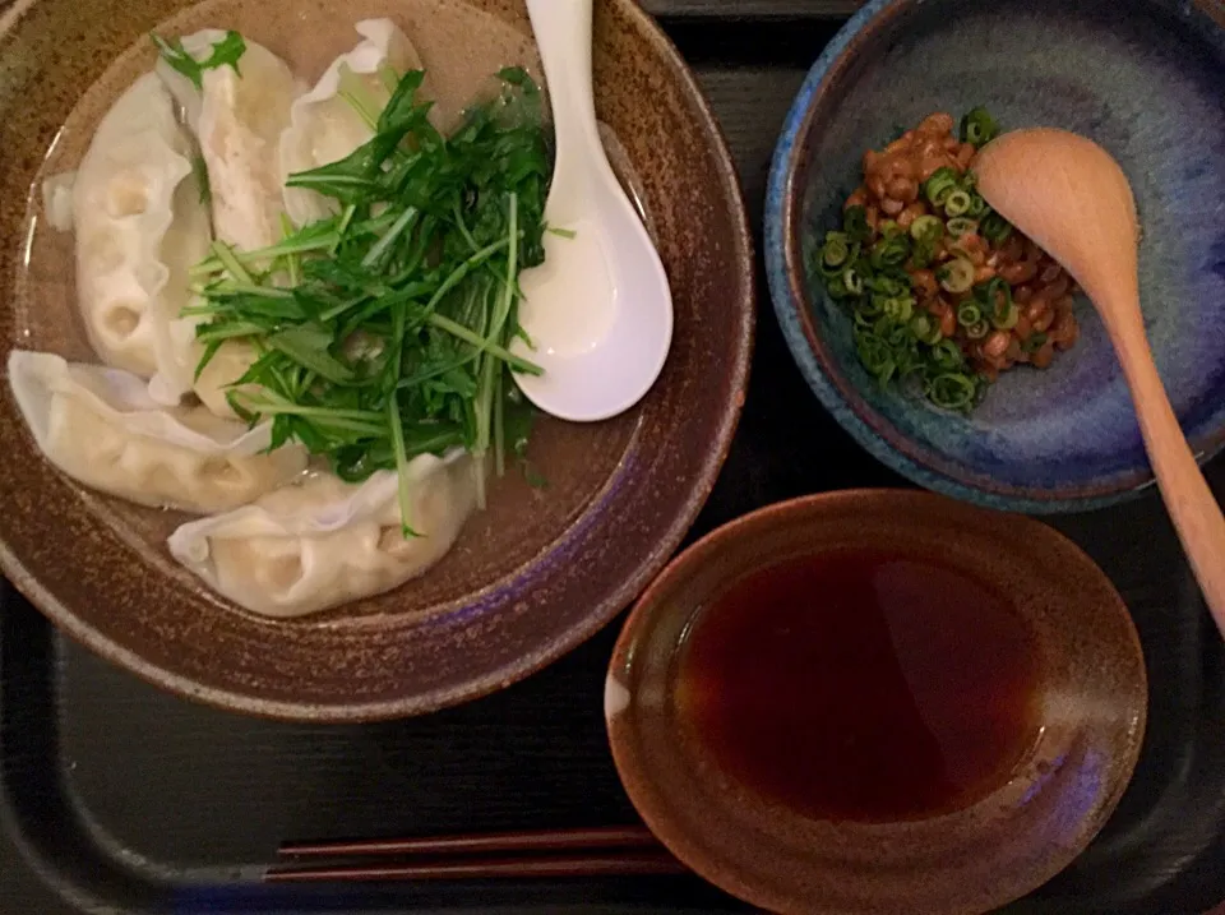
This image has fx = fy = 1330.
<question>Tell me the distance between the spot at [1188, 259] and the water dumpling at pixel [138, 234]. [inches] Round it.</question>
<answer>12in.</answer>
<question>Please tell me the depth of the mizuna greens at pixel [396, 290] as seen from the camera. [inches] Round it.</question>
<answer>14in.</answer>
<question>Find the real distance, not the image one, between the wooden chopstick at pixel [490, 867] and the mizuna greens at pixel [396, 290]. [inches] Round it.</question>
<answer>7in.</answer>
<question>How far into the scene is the water dumpling at pixel [138, 234], counting from the camera in inches? Round it.</question>
<answer>15in.</answer>
<question>What's the depth of the dark soy sauce at pixel [863, 687] in this frame in inches? Round it.</question>
<answer>16in.</answer>
